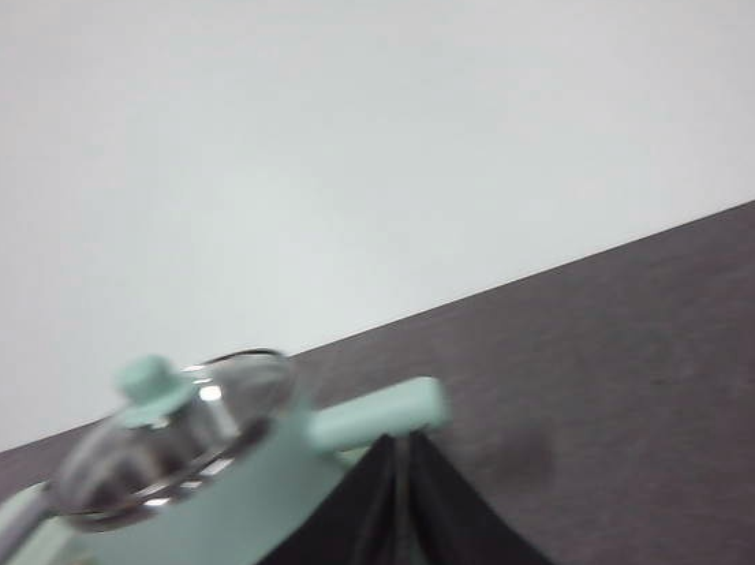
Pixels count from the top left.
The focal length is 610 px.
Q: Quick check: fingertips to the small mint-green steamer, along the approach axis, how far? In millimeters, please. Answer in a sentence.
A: The approach depth from the fingertips to the small mint-green steamer is about 153mm.
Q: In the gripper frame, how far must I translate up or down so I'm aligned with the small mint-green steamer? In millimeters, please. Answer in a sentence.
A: The up/down offset of the small mint-green steamer from the tool axis, in the gripper frame, is 127mm down.
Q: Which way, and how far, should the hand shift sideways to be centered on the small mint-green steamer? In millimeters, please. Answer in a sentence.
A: Relative to the jaws, the side-to-side position of the small mint-green steamer is 109mm to the left.
